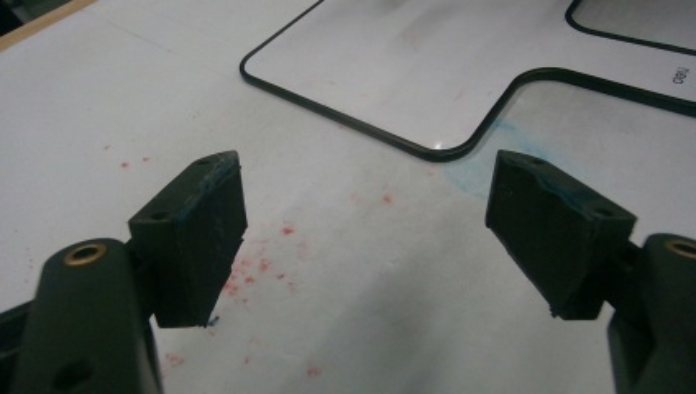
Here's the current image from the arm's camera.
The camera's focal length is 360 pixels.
The estimated distance from the surface at [13, 189] to the black-edged whiteboard at [411, 74] is 232 millimeters.
In camera coordinates, the black-edged whiteboard at [411, 74] has a depth of 200 millimeters.
Of the surface at [278, 217] and the surface at [532, 299], the camera is closer to the surface at [532, 299].
The range from the camera to the surface at [558, 59] is 189 millimeters.
The surface at [13, 189] has a depth from the camera of 199 millimeters.
Measured from the camera, the closer of the surface at [489, 143] and the surface at [665, 30] is the surface at [489, 143].
In this image, the depth of the surface at [161, 284] is roughly 77 millimeters.
